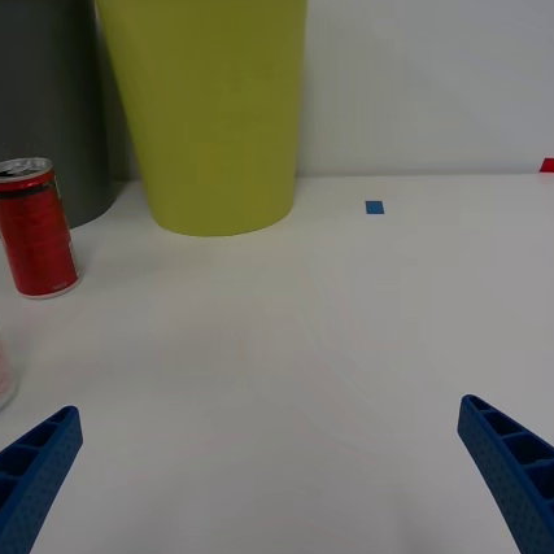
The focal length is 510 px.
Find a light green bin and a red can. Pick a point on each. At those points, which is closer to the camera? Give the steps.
Light green bin: pixel (210, 92), depth ≈ 43.4 cm
Red can: pixel (26, 208), depth ≈ 38.3 cm
Compare the depths: 38.3 < 43.4
Closer: red can
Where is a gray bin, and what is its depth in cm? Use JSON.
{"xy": [25, 73], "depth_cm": 44.4}
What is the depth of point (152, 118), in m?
0.460
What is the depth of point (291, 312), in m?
0.393
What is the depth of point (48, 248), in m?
0.404
